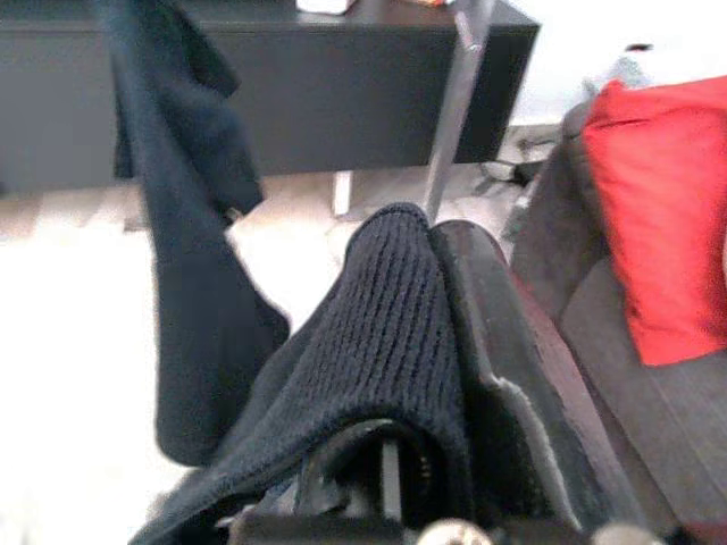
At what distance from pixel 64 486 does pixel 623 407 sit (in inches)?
35.69

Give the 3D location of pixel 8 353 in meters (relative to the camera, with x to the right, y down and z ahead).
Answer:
(-0.693, 0.174, 0.895)

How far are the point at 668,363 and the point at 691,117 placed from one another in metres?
0.298

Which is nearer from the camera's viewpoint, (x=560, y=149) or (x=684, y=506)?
(x=684, y=506)

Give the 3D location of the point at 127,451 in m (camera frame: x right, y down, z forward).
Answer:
(-0.410, 0.325, 0.796)

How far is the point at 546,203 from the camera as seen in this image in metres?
0.853

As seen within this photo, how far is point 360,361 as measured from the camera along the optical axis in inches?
2.42

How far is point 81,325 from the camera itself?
3.099 feet

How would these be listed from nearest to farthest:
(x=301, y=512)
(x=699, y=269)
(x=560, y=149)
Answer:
(x=301, y=512) → (x=699, y=269) → (x=560, y=149)

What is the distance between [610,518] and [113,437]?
925 mm

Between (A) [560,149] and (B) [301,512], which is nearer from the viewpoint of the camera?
(B) [301,512]

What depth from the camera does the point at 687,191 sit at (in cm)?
51.5

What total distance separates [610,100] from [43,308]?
1097mm

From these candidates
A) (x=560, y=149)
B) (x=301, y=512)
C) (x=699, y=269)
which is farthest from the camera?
(x=560, y=149)

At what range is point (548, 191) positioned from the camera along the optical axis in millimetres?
832

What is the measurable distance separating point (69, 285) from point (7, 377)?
0.724 ft

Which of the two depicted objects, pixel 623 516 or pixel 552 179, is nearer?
pixel 623 516

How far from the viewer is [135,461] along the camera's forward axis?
78.6 centimetres

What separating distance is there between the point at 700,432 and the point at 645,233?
249 mm

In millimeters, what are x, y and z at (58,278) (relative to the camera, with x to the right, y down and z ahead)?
(-677, 31, 1016)

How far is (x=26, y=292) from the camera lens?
3.240 feet

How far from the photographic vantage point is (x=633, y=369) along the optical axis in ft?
2.135

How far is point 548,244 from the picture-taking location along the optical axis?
2.834 feet
